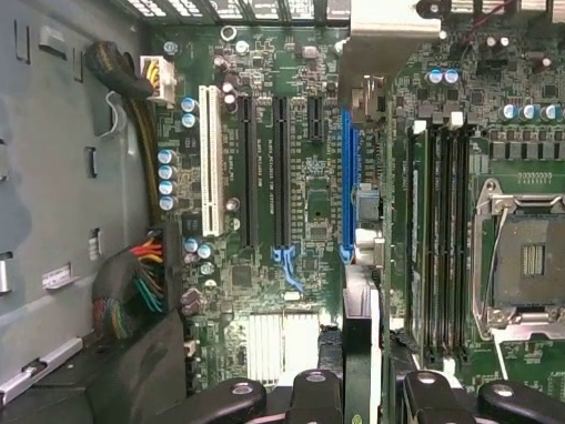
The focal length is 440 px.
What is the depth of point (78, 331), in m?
0.189
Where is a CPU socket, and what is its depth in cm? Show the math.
Position in the image: (534, 283)
Edges: (535, 193), (535, 333)
Span in pixels = 333 − 193 = 140 px
Real span ≈ 8.7 cm
Distance from the camera = focal length × real span ÷ span in pixels = 440 × 8.7 ÷ 140 = 27.3 cm
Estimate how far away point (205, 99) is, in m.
0.249
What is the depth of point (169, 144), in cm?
26.1
